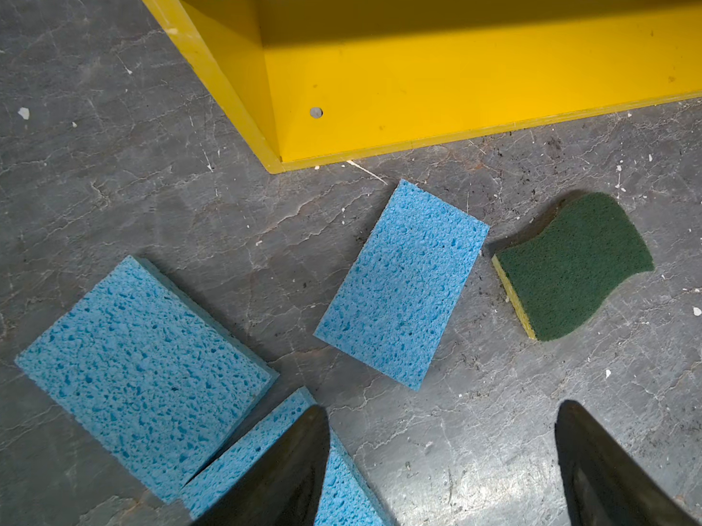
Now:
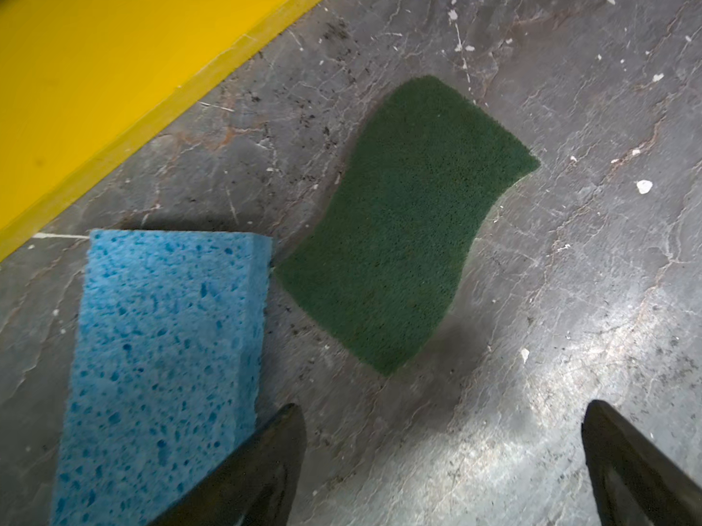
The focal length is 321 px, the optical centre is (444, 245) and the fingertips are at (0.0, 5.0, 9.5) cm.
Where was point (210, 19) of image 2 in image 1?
[498, 105]
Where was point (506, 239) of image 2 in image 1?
[615, 302]
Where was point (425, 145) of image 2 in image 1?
[602, 229]
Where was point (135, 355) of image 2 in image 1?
[402, 258]
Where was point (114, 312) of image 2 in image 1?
[398, 229]
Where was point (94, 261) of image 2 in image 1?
[397, 196]
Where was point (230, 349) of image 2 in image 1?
[458, 282]
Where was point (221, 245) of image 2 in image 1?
[471, 224]
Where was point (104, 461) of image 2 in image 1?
[363, 309]
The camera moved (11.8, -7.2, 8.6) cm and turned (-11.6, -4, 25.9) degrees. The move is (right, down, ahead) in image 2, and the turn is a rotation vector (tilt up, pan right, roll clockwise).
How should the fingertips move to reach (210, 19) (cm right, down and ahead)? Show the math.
Same point in image 1: (498, 105)
Lens distortion: small
Without the rotation = (498, 105) rotated by (11.6, 4, -25.9) degrees = (437, 3)
Shift in x = 437 - 210 = 227 px
Pixels from centre = 437 - 444 = -7 px
Depth = (focal length × move right - pixels from centre × move ahead) / shift = (321 × 11.8 - (-7) × 8.6) / 227 = (3787.8 - (-60.2)) / 227 = 3848 / 227 = 17.0 cm
Right of the camera ≈ -12.4 cm
Down from the camera ≈ -11.2 cm
Offset = (right, down, depth) - fingertips = (-12.4, -11.2, 17.0) - (0.0, 5.0, 9.5) = (-12.4, -16.2, 7.5) cm
Between the fingers? no
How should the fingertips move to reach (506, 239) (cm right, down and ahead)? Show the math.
Same point in image 1: (615, 302)
Lens distortion: small
Without the rotation = (615, 302) rotated by (11.6, 4, -25.9) degrees = (640, 150)
Shift in x = 640 - 506 = 134 px
Pixels from centre = 640 - 444 = 196 px
Depth = (focal length × move right - pixels from centre × move ahead) / shift = (321 × 11.8 - 196 × 8.6) / 134 = (3787.8 - 1685.6) / 134 = 2102.2 / 134 = 15.7 cm
Right of the camera = (x - centre x) × depth / focal length = (506 - 444) × 15.7 / 321 = 3.0 cm
Down from the camera = (y - centre y) × depth / focal length = (239 - 245) × 15.7 / 321 = -0.3 cm
Offset = (right, down, depth) - fingertips = (3.0, -0.3, 15.7) - (0.0, 5.0, 9.5) = (3.0, -5.3, 6.2) cm
Between the fingers? no
